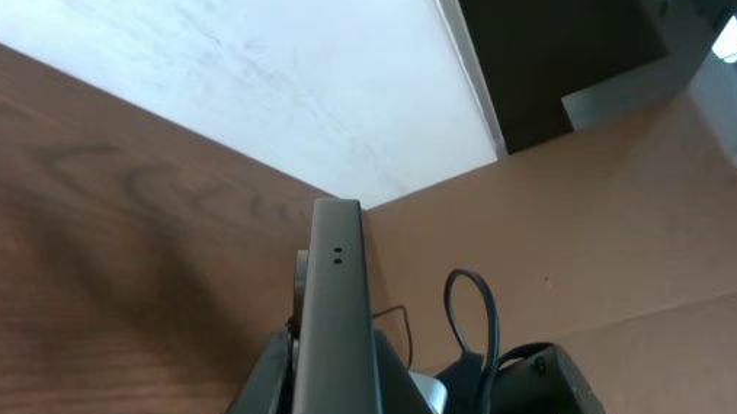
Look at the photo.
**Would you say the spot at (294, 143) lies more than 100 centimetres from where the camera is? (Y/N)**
N

